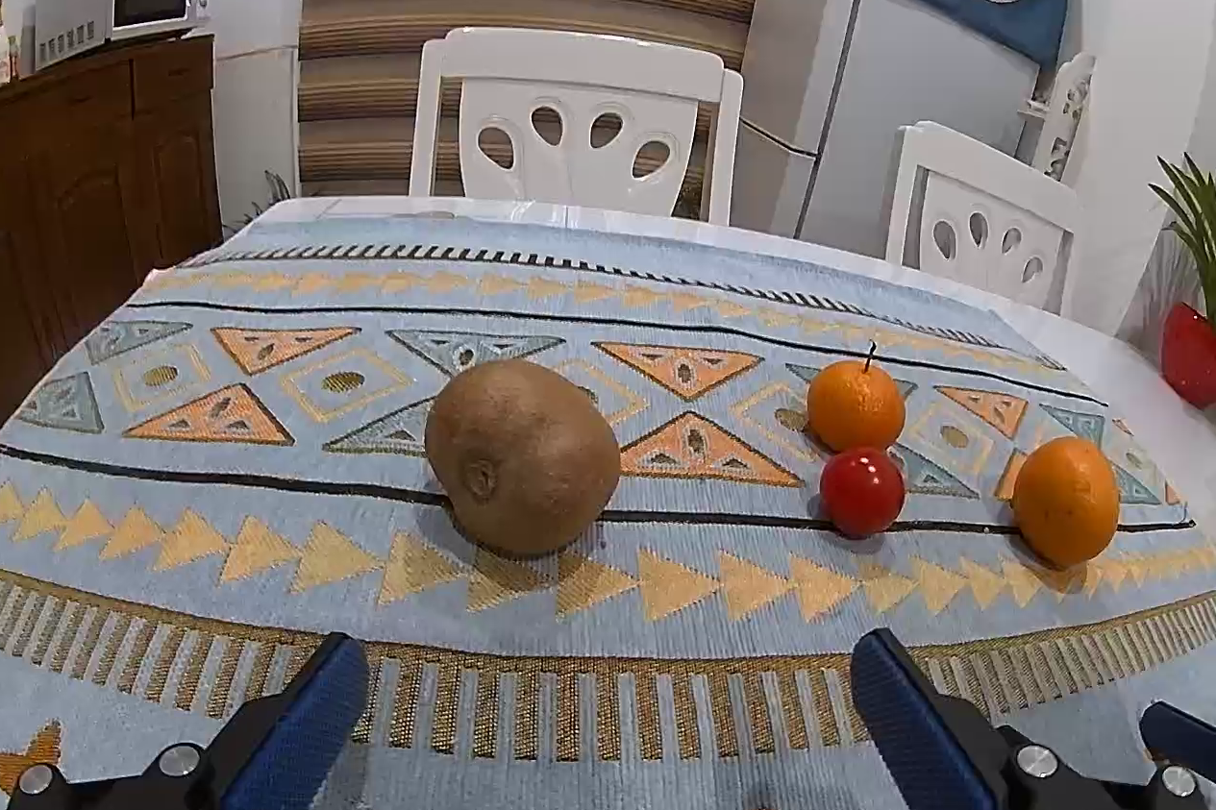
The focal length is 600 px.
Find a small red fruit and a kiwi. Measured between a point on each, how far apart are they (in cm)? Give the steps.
Small red fruit: pixel (863, 482), depth: about 20.0 cm
Kiwi: pixel (521, 452), depth: about 16.2 cm
Gap in the image plane: about 11.6 cm
Depth gap = 20.0 - 16.2 = 3.8 cm
Straight-line distance = sqrt(gap in the image plane^2 + depth gap^2) = sqrt(11.6^2 + 3.8^2) = 12.2 cm
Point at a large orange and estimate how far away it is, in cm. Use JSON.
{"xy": [1066, 486], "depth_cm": 19.7}
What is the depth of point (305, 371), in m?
0.24
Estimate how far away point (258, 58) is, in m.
1.21
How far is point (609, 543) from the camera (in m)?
0.20
